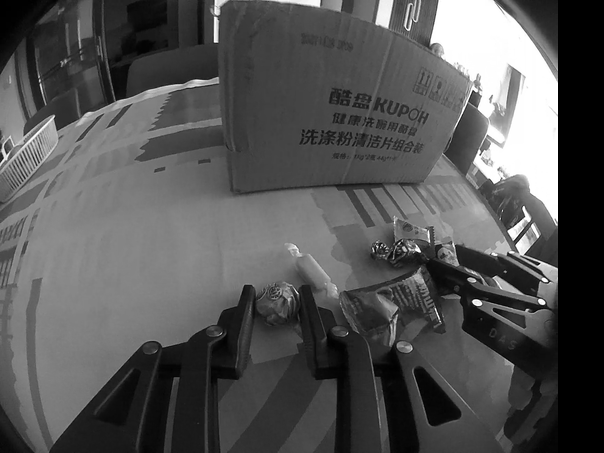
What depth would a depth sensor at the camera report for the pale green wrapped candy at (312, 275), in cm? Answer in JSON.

{"value_cm": 12.8}

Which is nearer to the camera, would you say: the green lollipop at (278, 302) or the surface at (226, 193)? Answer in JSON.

{"value": "green lollipop at (278, 302)"}

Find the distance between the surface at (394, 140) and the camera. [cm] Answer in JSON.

{"value_cm": 15.5}

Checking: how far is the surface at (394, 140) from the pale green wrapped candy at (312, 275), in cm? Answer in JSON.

{"value_cm": 13.8}

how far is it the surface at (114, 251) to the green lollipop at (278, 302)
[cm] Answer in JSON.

{"value_cm": 13.8}

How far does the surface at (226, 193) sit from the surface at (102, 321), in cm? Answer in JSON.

{"value_cm": 14.6}

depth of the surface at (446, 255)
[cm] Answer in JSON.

{"value_cm": 13.7}

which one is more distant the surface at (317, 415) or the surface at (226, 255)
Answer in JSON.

{"value": "surface at (226, 255)"}

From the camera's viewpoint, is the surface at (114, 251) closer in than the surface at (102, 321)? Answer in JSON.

{"value": false}

